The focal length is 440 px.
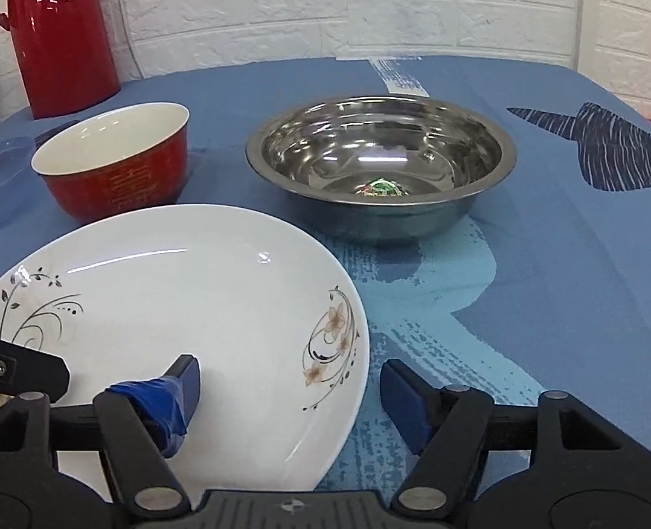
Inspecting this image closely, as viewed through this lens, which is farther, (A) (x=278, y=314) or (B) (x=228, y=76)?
(B) (x=228, y=76)

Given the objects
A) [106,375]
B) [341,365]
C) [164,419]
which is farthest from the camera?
[106,375]

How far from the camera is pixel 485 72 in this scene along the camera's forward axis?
500 mm

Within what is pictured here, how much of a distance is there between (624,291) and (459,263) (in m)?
0.092

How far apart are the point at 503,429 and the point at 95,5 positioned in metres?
0.642

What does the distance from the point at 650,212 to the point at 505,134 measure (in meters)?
0.129

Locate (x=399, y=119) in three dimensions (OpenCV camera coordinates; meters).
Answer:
(0.049, -0.093, 0.278)

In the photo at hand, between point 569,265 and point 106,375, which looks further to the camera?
point 569,265

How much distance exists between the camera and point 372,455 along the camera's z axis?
0.481ft

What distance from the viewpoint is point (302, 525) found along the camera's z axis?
0.171ft

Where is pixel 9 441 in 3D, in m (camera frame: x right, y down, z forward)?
(-0.060, 0.035, 0.066)

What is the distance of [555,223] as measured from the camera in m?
0.247

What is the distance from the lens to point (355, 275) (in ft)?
0.725

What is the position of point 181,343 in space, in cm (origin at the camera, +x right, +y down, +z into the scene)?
(-6.1, 3.4, 18.5)

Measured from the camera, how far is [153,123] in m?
0.292

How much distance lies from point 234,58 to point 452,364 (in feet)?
1.835

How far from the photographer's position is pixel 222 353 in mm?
181

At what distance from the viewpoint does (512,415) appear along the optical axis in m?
0.087

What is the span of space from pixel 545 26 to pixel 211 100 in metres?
0.486

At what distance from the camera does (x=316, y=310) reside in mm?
176

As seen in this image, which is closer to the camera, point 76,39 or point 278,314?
point 278,314

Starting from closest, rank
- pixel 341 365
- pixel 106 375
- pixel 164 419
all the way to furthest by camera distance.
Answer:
pixel 164 419
pixel 341 365
pixel 106 375

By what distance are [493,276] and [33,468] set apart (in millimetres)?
207
